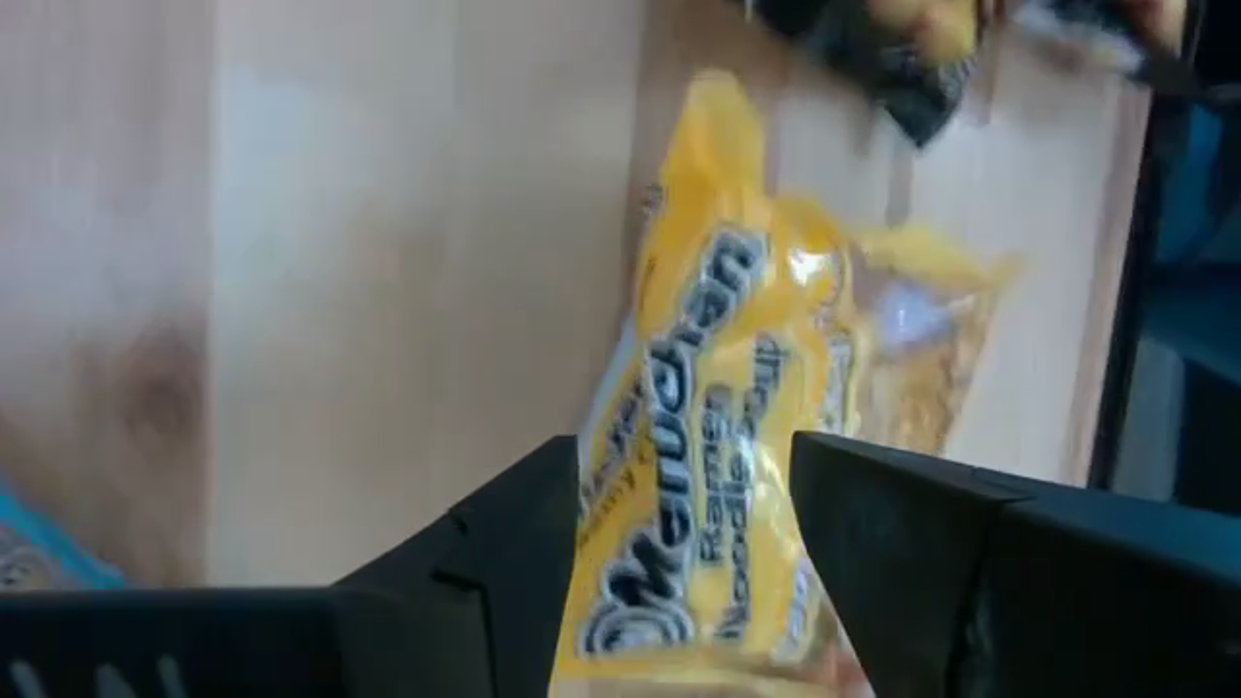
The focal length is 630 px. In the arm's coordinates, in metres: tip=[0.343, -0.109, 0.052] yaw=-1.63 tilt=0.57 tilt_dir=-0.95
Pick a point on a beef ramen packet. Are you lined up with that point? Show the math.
Beef ramen packet: pixel (790, 309)
Spot straight below the gripper: (684, 464)
Offset right in the picture ~ 0.037 m
Offset up in the picture ~ 0.029 m
Picture right, in the arm's axes = (cos(yaw), sin(yaw)) = (cos(-1.63), sin(-1.63)) = (-0.059, -0.998)
Picture up, in the arm's axes = (-sin(yaw), cos(yaw)) = (0.998, -0.059)
Move = offset right * picture right + offset up * picture up = 0.037 * (-0.059, -0.998) + 0.029 * (0.998, -0.059) = (0.027, -0.039) m
Goal = tip + move = (0.343, -0.109) + (0.027, -0.039) = (0.370, -0.148) m
Length of the move = sqrt(0.027**2 + (-0.039)**2) = 0.047 m
Lined up (within 0.02 m)? 0.047 >= 0.02, so no
